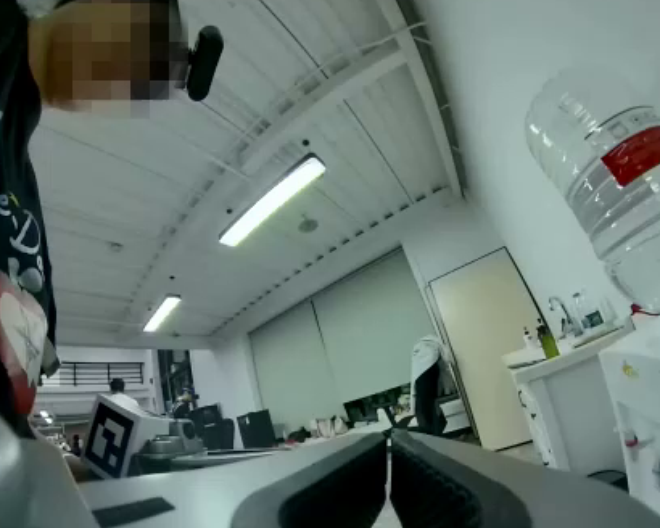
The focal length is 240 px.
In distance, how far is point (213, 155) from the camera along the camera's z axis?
6.413ft

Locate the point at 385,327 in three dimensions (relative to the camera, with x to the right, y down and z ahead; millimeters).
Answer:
(685, 796, 2931)

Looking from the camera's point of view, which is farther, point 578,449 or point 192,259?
point 192,259

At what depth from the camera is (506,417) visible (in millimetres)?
1394

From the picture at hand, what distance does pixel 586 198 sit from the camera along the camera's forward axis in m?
0.287

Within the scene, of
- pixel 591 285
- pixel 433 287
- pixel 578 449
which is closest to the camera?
pixel 578 449

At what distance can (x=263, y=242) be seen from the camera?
308.3cm

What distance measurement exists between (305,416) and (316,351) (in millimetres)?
986

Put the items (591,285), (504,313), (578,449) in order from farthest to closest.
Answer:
(504,313) > (591,285) > (578,449)

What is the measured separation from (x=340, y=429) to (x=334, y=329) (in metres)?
1.379

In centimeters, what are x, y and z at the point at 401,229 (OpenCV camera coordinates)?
(90.4, -46.5, 307.0)

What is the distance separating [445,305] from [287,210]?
195.1cm

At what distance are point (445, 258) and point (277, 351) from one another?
9.611 ft

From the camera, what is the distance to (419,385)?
5.668 ft

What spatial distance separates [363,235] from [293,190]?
1.532 meters

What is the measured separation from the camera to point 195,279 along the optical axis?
3285mm

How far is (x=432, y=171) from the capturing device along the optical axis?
263.4 cm

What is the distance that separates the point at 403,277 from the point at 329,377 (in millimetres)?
1716

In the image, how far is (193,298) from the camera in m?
3.641

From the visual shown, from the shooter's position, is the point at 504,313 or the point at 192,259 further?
the point at 192,259

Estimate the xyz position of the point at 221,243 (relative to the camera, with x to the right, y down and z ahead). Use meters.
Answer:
(-1.273, -0.255, 2.894)

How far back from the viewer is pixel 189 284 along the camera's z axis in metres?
3.322

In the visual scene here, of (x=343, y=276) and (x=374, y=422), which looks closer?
(x=374, y=422)
